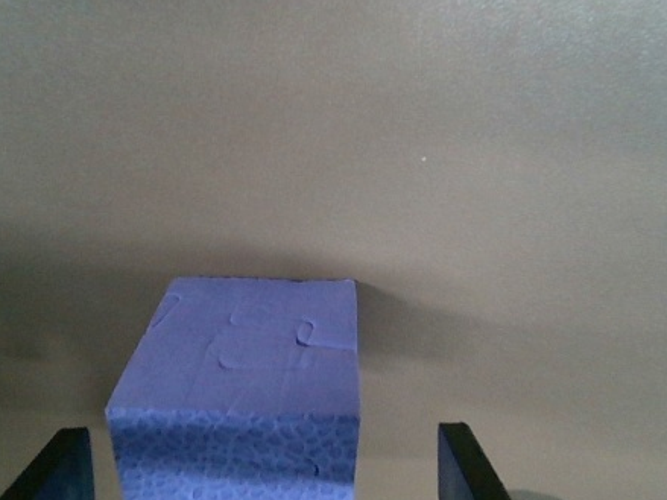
- In the wrist view, how should the gripper be shifted to sit in line with the purple block at (233, 412) in cm? Leave out the unit. Use signs: + is right and up.
= [-0.6, +2.0]
- the depth at the purple block at (233, 412) in cm? Leave out the unit.
= 13.1
